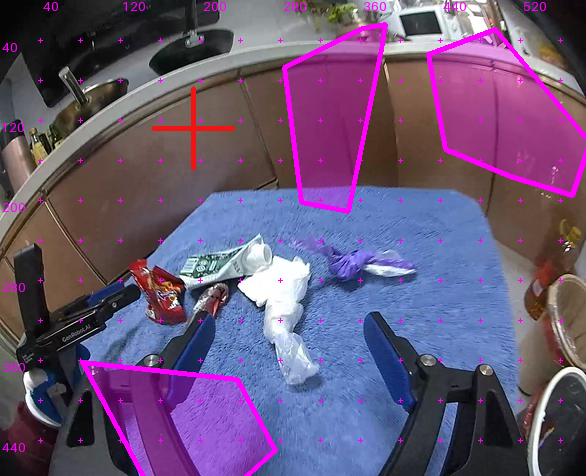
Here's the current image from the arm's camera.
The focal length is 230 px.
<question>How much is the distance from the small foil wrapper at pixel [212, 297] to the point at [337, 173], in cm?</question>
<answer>62.8 cm</answer>
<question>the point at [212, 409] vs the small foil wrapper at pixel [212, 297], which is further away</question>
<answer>the small foil wrapper at pixel [212, 297]</answer>
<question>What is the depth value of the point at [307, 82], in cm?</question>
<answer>50.6 cm</answer>
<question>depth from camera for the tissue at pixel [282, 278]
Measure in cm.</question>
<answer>24.4 cm</answer>
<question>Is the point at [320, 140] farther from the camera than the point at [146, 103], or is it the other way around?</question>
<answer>the point at [320, 140]</answer>
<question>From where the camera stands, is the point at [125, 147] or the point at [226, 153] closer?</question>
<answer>the point at [125, 147]</answer>
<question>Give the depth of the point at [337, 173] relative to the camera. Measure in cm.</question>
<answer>71.8 cm</answer>
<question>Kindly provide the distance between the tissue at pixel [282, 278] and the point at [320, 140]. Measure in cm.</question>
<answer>54.6 cm</answer>
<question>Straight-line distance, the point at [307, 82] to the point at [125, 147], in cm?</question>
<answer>51.1 cm</answer>
